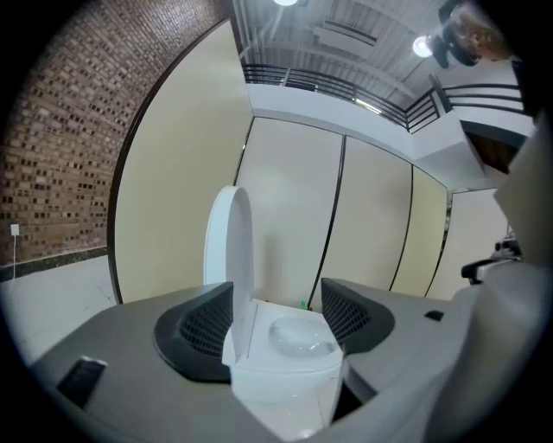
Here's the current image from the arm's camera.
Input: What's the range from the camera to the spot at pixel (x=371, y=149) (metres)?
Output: 1.055 m
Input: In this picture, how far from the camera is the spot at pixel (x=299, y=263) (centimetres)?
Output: 108.7 cm
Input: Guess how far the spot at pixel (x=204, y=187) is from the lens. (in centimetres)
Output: 64.9 cm
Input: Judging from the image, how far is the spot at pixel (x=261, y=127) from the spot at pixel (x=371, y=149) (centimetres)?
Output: 108.7 cm
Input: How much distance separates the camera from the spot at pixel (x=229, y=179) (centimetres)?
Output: 95.3 cm
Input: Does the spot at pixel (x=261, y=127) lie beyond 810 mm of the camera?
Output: yes
